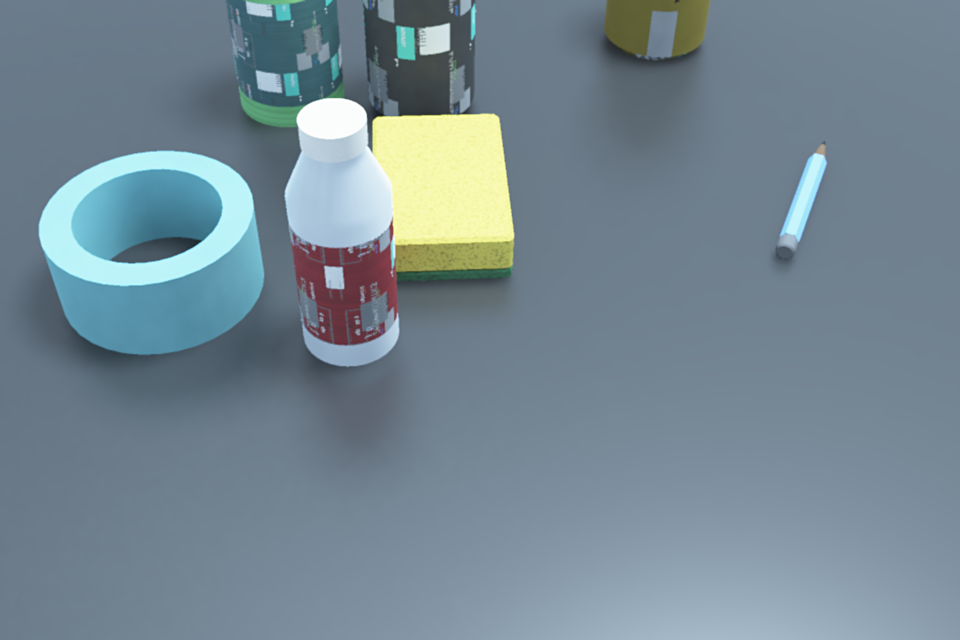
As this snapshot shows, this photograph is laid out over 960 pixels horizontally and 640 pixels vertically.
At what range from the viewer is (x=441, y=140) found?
67.4 centimetres

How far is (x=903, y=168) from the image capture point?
2.325 ft

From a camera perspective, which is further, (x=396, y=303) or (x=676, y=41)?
(x=676, y=41)

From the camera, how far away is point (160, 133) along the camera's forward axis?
0.724m

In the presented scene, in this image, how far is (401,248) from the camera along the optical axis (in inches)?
24.15

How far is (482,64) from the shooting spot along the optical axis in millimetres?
785

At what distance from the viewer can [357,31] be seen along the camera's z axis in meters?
0.813

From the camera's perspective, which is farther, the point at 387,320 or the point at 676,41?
the point at 676,41

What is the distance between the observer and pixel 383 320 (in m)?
0.575

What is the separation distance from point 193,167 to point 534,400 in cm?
22.3

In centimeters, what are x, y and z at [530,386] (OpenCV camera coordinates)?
(2.5, 3.3, 57.8)

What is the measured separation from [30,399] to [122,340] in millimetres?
52

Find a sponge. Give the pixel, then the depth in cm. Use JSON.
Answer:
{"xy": [447, 196], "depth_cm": 63.7}

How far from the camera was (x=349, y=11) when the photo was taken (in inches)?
32.74

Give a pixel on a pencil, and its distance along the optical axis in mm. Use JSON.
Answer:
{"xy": [801, 204], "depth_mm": 667}

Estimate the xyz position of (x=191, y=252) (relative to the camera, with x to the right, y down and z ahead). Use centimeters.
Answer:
(-14.2, -3.3, 57.3)

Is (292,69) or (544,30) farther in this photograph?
(544,30)

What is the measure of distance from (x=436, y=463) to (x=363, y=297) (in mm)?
86

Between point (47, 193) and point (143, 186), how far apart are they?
90 millimetres
